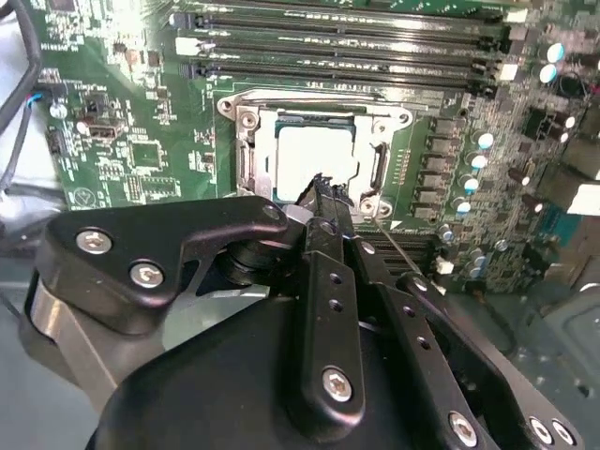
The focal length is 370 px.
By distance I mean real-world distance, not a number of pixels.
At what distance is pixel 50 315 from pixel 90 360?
14 mm

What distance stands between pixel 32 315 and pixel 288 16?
0.157m

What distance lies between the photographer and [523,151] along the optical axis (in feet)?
0.682

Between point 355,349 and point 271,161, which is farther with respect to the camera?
point 271,161

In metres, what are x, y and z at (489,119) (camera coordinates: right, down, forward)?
(0.103, -0.056, 0.199)

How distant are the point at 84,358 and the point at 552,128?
0.232m

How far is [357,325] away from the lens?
0.259 feet

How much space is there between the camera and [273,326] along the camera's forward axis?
77mm

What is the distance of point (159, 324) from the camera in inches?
2.79

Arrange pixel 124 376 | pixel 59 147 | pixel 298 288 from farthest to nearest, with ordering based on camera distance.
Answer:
pixel 59 147, pixel 298 288, pixel 124 376

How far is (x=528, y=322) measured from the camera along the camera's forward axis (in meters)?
0.222

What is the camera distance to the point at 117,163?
207 millimetres

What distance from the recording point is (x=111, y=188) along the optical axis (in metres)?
0.215

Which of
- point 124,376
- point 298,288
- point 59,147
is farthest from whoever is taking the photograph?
point 59,147

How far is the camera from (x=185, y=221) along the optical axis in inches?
3.48

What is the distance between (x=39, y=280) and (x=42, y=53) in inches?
6.39

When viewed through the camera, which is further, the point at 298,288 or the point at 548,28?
the point at 548,28

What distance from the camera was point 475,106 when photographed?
0.643 feet

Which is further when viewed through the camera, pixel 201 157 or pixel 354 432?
pixel 201 157

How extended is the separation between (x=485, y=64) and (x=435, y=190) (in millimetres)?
70

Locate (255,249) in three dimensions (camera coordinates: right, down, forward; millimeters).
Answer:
(-12, 8, 107)

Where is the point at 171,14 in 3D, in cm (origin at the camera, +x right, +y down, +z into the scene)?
(-5.7, -9.4, 16.5)

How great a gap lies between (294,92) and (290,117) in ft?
0.042
